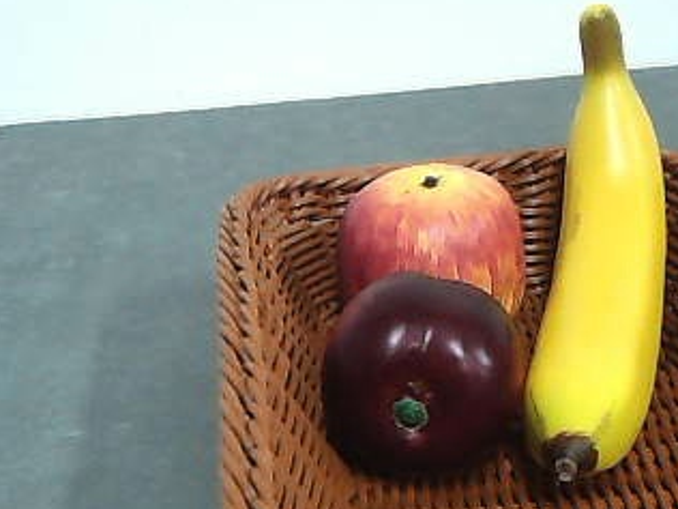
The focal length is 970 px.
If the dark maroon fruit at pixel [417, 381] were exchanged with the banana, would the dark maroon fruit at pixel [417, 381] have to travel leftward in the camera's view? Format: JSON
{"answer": "no"}
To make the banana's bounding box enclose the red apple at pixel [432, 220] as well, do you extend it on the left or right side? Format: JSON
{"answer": "left"}
